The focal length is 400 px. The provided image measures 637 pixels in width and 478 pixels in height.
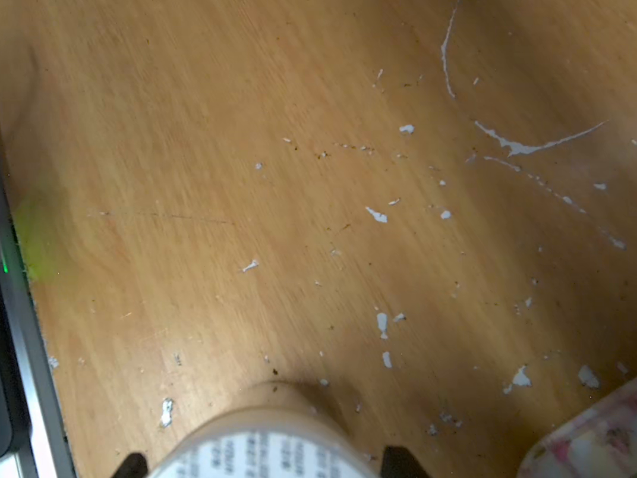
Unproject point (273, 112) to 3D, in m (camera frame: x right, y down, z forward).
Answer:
(-0.026, -0.064, 0.219)

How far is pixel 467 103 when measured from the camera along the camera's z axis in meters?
0.216

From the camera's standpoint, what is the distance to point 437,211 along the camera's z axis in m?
0.202

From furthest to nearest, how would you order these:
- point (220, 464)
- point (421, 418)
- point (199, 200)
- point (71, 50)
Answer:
1. point (71, 50)
2. point (199, 200)
3. point (421, 418)
4. point (220, 464)

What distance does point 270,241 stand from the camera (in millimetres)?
200

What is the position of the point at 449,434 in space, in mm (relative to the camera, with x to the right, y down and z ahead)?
(53, 76, 176)

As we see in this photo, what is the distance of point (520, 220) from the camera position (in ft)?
0.654

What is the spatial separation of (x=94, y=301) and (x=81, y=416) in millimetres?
53

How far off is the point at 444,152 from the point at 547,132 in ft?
0.153

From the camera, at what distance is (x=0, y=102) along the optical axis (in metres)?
0.228

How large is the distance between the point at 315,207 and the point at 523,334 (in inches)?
4.10

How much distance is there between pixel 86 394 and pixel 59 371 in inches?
0.76

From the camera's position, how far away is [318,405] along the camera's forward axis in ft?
0.590

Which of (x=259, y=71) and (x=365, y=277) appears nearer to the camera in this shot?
(x=365, y=277)

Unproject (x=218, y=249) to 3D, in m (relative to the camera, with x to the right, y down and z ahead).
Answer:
(-0.052, 0.005, 0.200)

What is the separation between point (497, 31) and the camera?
226mm

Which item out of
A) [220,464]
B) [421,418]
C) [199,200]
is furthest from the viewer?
[199,200]

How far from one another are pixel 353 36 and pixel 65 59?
180mm

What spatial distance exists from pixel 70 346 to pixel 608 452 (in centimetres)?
23.9

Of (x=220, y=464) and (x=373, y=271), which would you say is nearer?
(x=220, y=464)

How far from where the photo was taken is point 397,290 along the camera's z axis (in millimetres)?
192

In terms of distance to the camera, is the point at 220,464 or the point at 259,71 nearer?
the point at 220,464

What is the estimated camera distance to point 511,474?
0.562 feet
